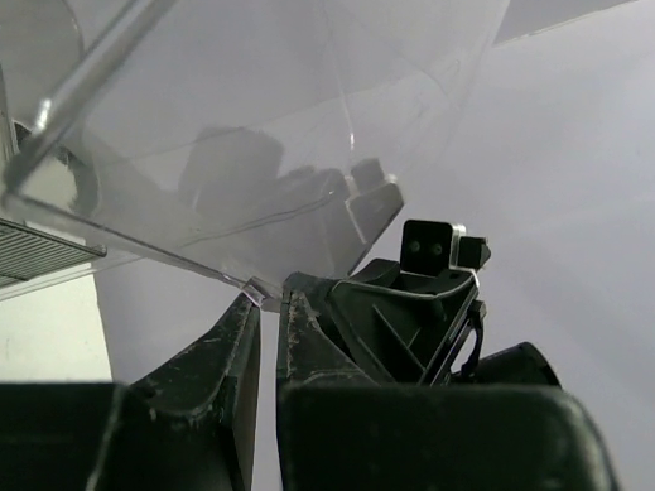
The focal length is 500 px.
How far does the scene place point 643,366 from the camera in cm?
57.0

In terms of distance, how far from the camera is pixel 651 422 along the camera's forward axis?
0.557 meters

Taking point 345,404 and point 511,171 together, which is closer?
point 345,404

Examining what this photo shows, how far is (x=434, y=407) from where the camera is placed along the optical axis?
0.033 m

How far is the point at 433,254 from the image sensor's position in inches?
14.01

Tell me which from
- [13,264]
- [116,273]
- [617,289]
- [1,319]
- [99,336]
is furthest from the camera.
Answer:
[116,273]

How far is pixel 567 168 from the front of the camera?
627 millimetres

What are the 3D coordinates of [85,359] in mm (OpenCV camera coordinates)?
(-256, 120, 503)

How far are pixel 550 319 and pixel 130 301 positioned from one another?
0.516 metres

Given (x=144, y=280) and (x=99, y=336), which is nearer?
(x=99, y=336)

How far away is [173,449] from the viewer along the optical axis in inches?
1.80

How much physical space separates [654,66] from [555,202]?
0.221 metres

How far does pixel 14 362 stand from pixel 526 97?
64.6cm

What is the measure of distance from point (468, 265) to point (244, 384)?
0.300 meters

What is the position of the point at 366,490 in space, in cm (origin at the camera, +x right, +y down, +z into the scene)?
(0.2, 1.5, 3.0)

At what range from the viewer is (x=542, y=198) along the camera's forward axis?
62.1 centimetres

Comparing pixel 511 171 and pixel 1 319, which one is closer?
pixel 1 319

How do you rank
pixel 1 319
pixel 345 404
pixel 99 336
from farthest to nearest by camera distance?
pixel 99 336 > pixel 1 319 > pixel 345 404

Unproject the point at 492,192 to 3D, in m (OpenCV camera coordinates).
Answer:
(0.203, -0.065, 0.627)

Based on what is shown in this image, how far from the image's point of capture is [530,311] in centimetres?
59.0

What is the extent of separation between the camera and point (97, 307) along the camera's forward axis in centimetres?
56.3

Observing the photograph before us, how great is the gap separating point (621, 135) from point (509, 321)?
0.893 ft

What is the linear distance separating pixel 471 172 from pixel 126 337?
48.2 centimetres
